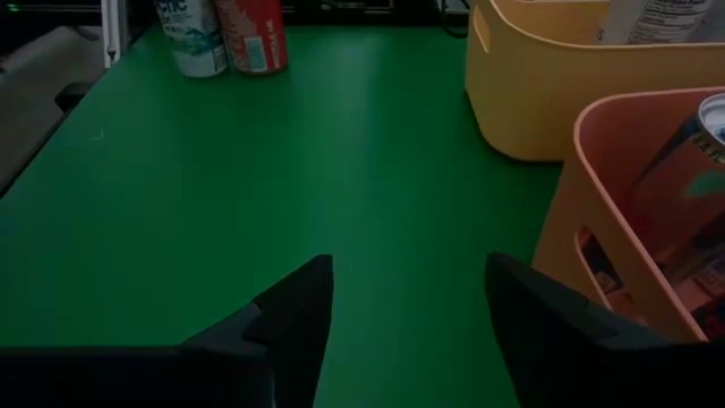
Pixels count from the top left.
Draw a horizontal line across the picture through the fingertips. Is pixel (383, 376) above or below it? Below
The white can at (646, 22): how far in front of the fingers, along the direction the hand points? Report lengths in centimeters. 18.8 centimeters
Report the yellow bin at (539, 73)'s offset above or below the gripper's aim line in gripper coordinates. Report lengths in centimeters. Up by 5.3 centimeters
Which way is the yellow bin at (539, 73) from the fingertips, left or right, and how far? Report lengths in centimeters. Right by 11.4 centimeters
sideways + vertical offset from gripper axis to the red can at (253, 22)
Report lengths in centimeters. Left by 12.7 centimeters and up by 10.0 centimeters
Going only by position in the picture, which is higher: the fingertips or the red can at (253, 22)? The red can at (253, 22)
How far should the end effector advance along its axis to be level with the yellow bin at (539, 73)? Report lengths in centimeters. 18.5 centimeters
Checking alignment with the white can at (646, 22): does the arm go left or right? Right
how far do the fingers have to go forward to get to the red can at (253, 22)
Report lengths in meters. 0.318 meters
